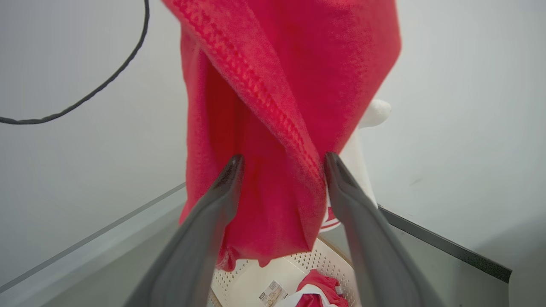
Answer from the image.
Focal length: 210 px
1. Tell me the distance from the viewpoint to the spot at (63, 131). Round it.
Approx. 0.47 m
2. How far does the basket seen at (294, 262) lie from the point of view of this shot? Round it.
Approx. 0.57 m
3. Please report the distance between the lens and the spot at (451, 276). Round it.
Approx. 0.53 m
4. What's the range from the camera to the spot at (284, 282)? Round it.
Approx. 0.53 m
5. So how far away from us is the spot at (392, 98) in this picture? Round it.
Approx. 0.50 m
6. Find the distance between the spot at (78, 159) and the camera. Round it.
Approx. 0.50 m
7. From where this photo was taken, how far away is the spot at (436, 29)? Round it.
Approx. 0.39 m
